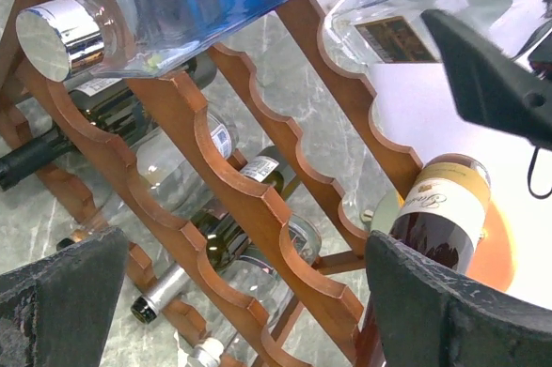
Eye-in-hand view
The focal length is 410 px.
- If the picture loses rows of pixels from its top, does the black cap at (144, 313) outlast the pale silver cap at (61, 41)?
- Yes
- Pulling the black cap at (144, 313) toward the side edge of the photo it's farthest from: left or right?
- Right
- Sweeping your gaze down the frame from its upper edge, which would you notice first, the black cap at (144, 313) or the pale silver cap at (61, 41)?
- The pale silver cap
